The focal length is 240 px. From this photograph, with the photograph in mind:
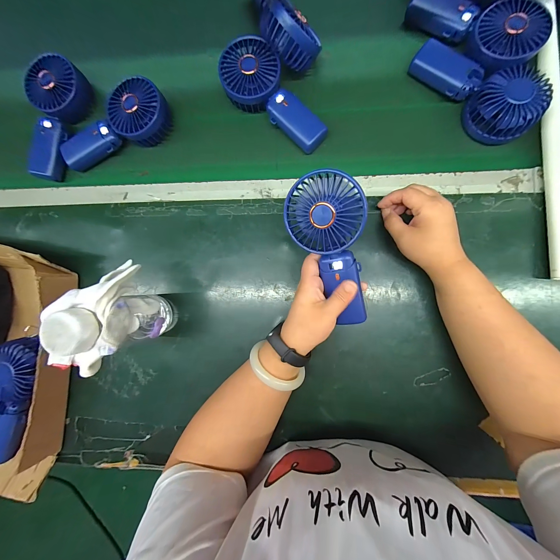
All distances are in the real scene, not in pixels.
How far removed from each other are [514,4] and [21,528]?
2.269 metres

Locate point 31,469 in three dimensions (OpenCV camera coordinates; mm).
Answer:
(-355, 271, 337)

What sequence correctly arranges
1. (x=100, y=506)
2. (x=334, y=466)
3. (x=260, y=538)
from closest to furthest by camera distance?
(x=260, y=538) → (x=334, y=466) → (x=100, y=506)

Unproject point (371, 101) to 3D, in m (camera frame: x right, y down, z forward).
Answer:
(0.153, -0.298, 0.393)

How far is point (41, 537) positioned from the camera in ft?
3.711

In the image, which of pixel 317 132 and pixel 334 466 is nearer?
pixel 334 466

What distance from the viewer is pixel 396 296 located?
333mm

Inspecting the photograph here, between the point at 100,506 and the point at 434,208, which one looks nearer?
the point at 434,208

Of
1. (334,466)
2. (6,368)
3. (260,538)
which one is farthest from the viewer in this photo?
(6,368)

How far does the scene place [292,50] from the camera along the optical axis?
31.8 centimetres

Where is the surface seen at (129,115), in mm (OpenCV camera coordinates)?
(-223, -245, 350)

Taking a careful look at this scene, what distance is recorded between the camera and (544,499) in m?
0.201

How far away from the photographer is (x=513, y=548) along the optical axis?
0.164 m

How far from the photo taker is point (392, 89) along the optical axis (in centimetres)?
37.7

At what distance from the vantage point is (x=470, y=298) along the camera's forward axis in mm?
273

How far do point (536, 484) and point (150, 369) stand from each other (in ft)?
1.491

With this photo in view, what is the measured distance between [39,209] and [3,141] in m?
0.293

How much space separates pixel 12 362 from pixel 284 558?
1.392ft

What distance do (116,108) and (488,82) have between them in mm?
520

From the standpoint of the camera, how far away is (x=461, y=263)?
0.907 feet

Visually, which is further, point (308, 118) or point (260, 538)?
point (308, 118)

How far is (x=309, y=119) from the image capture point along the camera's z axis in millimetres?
342

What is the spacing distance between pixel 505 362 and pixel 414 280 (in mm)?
129
